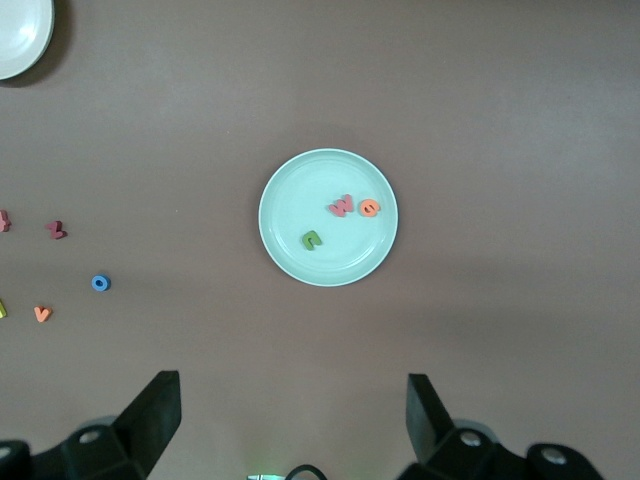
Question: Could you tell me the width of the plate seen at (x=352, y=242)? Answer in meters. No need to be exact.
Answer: 0.20 m

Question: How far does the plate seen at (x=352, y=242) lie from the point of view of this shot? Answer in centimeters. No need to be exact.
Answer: 58 cm

